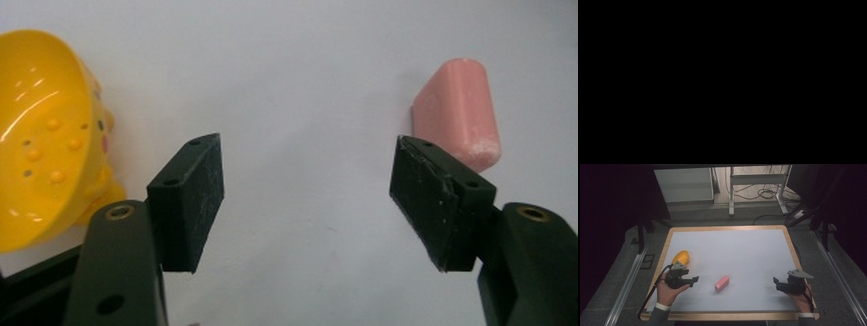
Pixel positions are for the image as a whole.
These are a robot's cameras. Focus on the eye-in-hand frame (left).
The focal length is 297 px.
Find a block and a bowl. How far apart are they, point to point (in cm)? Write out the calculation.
Block: pixel (458, 111), depth: about 17.7 cm
Bowl: pixel (48, 136), depth: about 17.7 cm
Offset across the image: about 24.7 cm
Depth offset = 17.7 - 17.7 = 0.0 cm
Distance = sqrt(offset across the image^2 + depth offset^2) = sqrt(24.7^2 + 0.0^2) = 24.7 cm
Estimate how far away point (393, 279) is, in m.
0.181
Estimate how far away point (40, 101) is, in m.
0.181
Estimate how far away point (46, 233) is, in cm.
13.2
